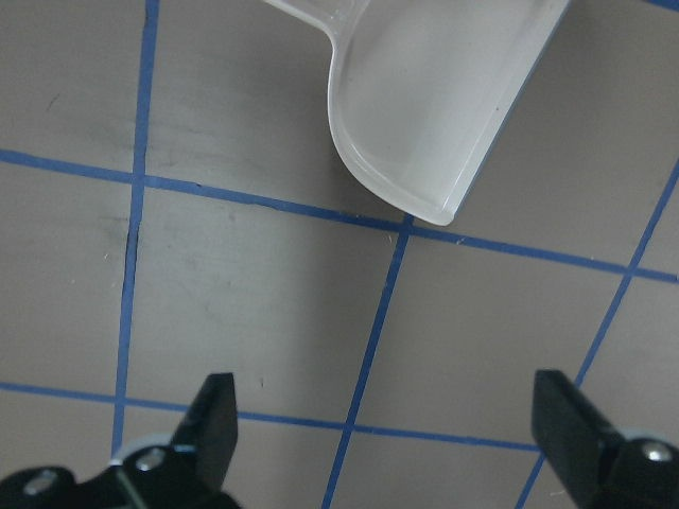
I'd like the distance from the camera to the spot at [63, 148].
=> Roughly 0.405 m from the viewpoint.
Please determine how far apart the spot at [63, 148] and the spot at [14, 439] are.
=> Estimated: 0.314 m.
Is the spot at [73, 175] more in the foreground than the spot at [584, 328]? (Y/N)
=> Y
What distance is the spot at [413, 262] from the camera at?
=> Its depth is about 0.473 m.
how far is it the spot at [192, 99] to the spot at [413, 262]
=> Approximately 0.242 m.
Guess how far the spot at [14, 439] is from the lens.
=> 0.506 m.
